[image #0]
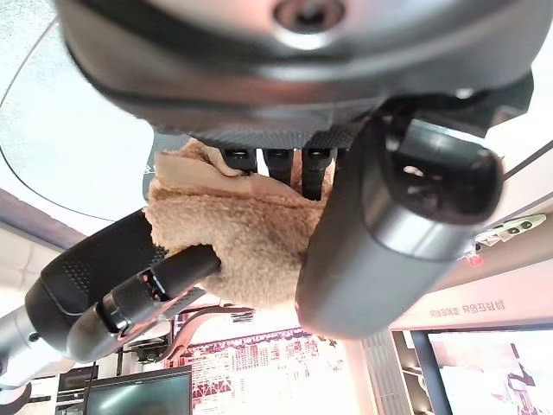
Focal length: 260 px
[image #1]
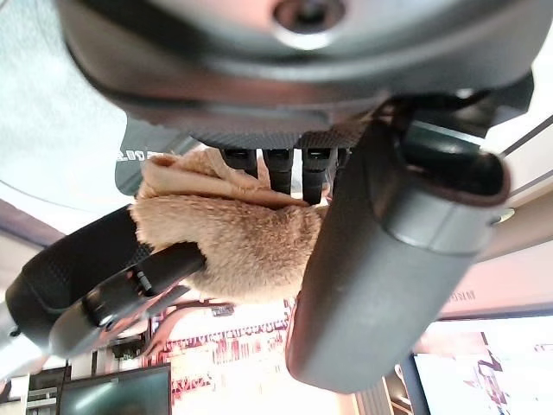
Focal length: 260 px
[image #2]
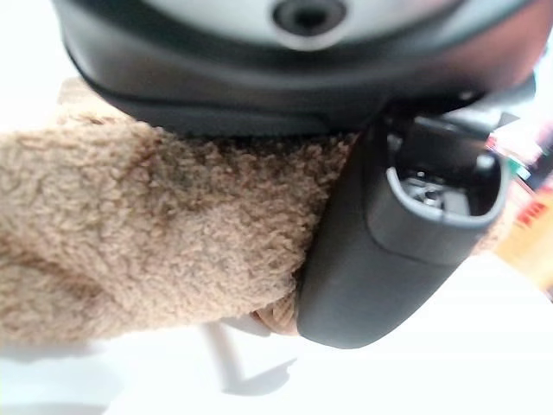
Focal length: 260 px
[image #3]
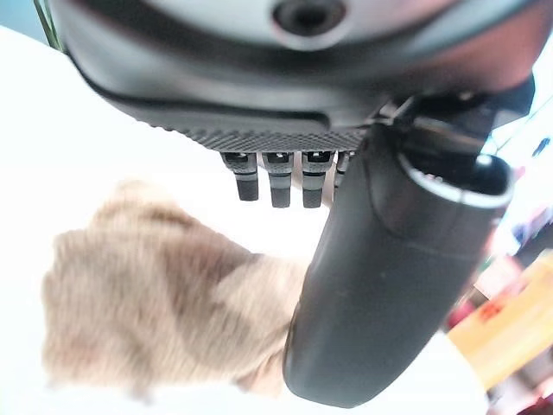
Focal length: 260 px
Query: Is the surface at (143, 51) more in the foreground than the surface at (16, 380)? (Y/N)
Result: Y.
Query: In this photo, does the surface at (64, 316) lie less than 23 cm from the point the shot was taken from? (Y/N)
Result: Y.
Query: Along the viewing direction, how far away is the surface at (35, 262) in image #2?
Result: 7.5 cm.
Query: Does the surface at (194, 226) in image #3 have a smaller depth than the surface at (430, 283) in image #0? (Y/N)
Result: N.
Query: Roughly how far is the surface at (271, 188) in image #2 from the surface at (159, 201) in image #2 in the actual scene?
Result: 3.0 cm.
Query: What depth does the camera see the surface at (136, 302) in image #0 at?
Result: 12.3 cm.
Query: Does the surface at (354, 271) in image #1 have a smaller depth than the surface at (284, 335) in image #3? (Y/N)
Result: Y.
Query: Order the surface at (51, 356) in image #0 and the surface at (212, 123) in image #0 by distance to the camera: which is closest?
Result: The surface at (212, 123) in image #0.
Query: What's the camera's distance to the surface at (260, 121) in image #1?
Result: 6.3 cm.
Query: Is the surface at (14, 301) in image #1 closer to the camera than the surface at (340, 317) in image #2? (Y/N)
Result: N.
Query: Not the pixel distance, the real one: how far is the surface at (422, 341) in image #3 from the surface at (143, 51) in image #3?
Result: 9.3 cm.
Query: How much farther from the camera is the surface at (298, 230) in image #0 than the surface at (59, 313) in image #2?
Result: 4.5 cm.
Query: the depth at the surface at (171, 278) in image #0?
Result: 11.9 cm.
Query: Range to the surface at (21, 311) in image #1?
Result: 17.4 cm.
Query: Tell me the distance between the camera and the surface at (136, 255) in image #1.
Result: 17.6 cm.
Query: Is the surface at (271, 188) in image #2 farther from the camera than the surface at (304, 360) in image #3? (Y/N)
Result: N.
